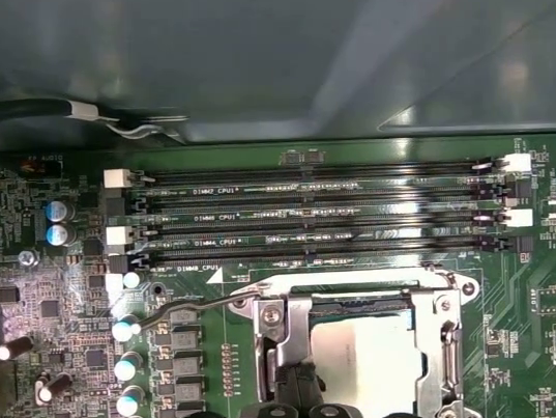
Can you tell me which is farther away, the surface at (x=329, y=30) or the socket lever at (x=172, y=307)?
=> The socket lever at (x=172, y=307) is the more distant one.
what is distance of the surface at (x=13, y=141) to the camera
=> Depth: 14.0 cm.
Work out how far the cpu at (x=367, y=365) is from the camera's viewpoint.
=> That's 16.2 cm.
